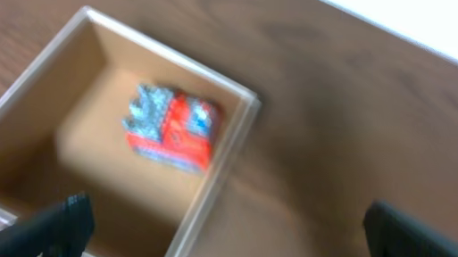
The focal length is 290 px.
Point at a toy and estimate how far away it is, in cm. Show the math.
Position in the image: (171, 123)
Edges: (130, 112), (212, 140)
Apparent span = √((212 - 130)² + (140 - 112)²) = 87 px
Actual span ≈ 8.7 cm
Depth = focal length · actual span / apparent span = 290 · 8.7 / 87 = 29.0 cm
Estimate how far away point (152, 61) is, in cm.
30.3
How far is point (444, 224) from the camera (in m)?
0.37
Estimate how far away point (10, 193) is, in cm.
29.5
